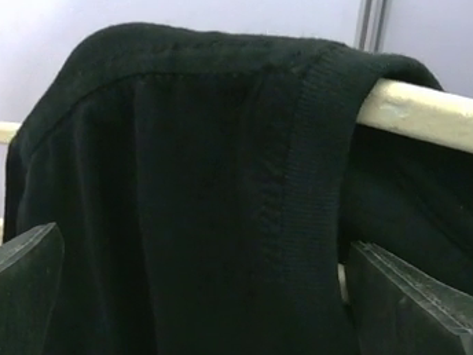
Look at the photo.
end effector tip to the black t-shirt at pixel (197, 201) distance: 0.5 in
